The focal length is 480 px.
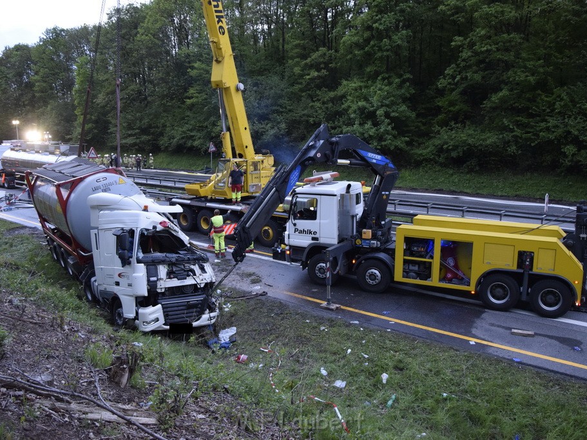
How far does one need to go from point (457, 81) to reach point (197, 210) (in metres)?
18.5

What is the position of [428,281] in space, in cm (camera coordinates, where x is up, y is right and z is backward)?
(-135, 296, -1054)

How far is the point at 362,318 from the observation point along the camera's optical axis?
32.5ft

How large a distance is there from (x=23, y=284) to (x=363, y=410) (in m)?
6.87

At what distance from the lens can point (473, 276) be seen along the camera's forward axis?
1007cm

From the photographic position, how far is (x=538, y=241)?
9.47 meters

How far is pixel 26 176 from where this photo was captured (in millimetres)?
15009

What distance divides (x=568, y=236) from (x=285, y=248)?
6428mm

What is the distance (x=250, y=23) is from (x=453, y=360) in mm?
39061

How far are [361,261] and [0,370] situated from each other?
806cm

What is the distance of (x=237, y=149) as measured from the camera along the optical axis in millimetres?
18401

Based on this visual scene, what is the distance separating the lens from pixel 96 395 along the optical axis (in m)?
4.94

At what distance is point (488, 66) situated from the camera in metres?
27.0

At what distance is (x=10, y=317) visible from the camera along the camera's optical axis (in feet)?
21.8

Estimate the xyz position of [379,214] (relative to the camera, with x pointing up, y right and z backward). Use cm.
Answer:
(13, 223, -1248)

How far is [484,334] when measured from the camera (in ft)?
29.5

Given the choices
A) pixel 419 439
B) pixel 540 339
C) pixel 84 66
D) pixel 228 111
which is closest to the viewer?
pixel 419 439

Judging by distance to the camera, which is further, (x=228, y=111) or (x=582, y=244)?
(x=228, y=111)

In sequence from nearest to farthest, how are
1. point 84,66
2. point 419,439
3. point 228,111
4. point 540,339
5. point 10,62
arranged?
point 419,439, point 540,339, point 228,111, point 84,66, point 10,62

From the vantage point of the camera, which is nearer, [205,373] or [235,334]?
[205,373]

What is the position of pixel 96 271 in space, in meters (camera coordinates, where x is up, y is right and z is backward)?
(-1.03, -3.91, -9.66)

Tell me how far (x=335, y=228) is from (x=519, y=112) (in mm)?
19445
